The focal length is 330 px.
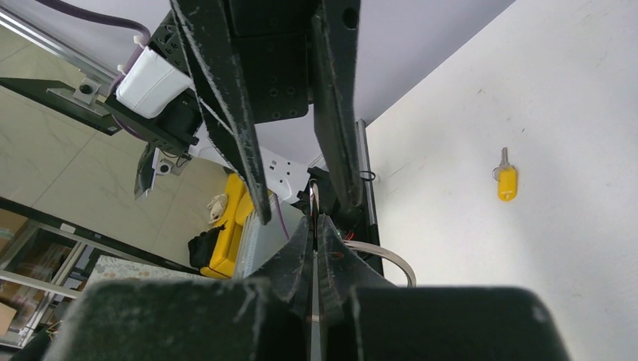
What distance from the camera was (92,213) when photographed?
2.356 m

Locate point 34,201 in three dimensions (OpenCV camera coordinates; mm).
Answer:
(-1935, 121, 2181)

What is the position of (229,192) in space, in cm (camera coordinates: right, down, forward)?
(-83.8, 8.2, 303.9)

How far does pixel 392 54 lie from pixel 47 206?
2.557 m

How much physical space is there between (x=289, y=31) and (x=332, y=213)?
496mm

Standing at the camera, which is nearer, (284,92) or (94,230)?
(284,92)

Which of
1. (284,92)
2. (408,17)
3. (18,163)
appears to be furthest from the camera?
(18,163)

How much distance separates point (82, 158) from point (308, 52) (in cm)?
295.1

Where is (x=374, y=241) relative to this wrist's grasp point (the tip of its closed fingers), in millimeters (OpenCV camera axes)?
(98, 84, 422)

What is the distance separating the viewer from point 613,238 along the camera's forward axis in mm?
308

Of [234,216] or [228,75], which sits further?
[234,216]

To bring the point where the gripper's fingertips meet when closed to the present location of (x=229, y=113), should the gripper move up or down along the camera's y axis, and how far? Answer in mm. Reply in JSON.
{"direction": "up", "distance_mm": 46}

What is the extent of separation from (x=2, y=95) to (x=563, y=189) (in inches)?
131.71

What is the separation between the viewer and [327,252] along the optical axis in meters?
0.097

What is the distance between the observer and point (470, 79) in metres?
0.582

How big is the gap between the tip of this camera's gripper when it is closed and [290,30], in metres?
0.096

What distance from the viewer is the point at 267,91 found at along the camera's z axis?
18.1 centimetres

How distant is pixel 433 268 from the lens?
45.0cm

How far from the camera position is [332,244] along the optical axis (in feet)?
0.341

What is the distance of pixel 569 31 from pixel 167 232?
9.092 feet

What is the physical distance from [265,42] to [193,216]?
291.7 centimetres

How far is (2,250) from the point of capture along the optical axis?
2.030 m

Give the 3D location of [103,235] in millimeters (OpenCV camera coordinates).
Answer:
(-1571, 376, 2341)

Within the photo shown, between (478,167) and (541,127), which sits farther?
(478,167)

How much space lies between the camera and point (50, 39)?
0.706m

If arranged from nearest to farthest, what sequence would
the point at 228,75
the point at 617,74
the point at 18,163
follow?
the point at 228,75
the point at 617,74
the point at 18,163

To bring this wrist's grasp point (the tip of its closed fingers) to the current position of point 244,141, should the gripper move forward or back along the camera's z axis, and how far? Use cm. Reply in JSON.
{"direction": "back", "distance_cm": 1.9}
